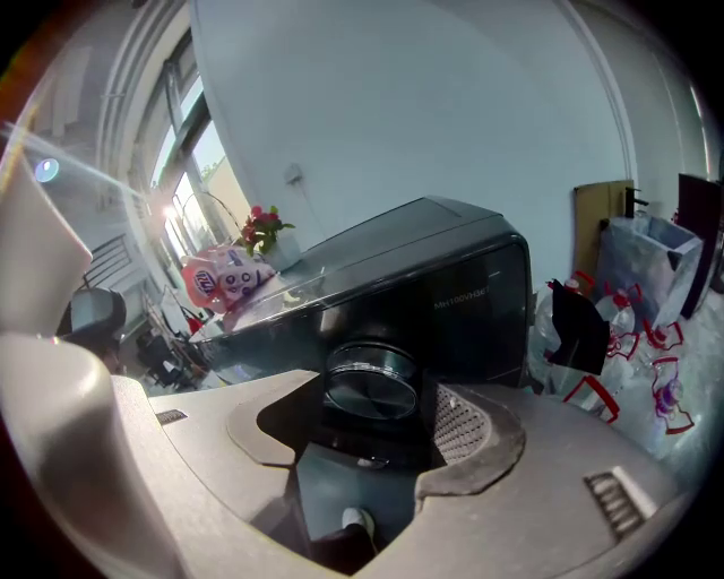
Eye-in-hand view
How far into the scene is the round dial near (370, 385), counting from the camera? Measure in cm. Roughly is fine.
9 centimeters

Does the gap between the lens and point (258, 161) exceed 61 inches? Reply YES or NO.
NO

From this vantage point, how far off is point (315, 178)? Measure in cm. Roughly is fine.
75 centimeters

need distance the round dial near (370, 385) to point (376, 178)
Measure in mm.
830 millimeters

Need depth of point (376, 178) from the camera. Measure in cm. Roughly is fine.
70 centimeters

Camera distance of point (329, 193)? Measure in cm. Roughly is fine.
78 centimeters

